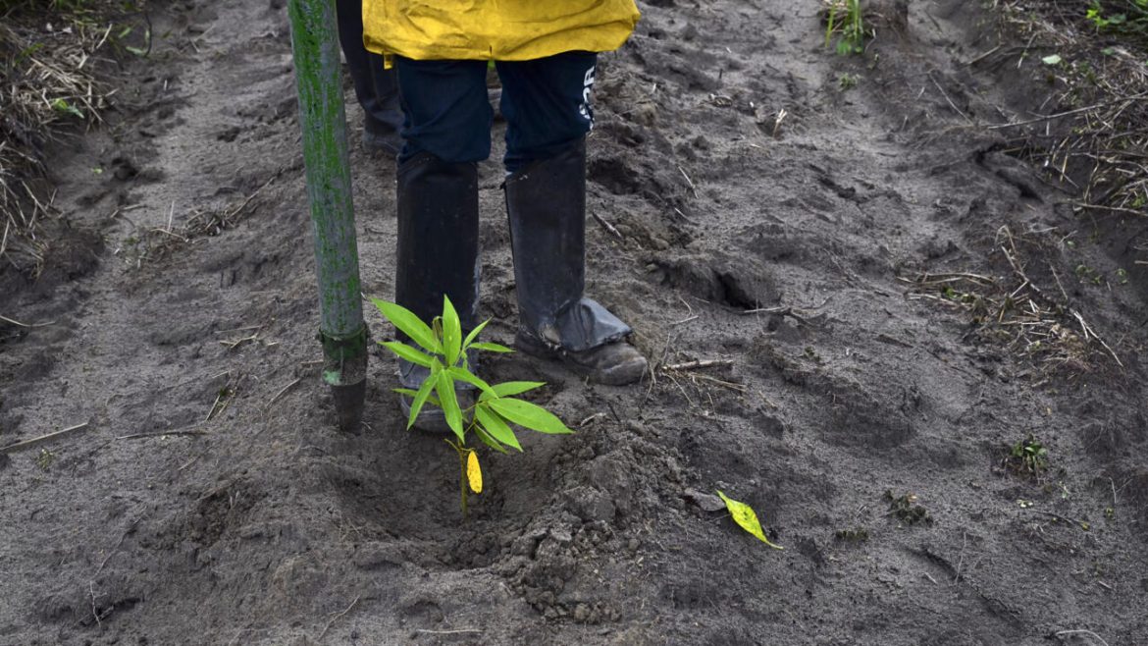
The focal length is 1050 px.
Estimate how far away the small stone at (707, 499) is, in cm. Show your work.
Endpoints: (682, 495), (725, 506)
Actual size ≈ 9.2 cm
Size in the image = √((725 − 682)² + (506 − 495)²) = 44 px
Distance from the camera = focal length × actual size / size in the image = 1050 × 9.2 / 44 = 219.5 cm
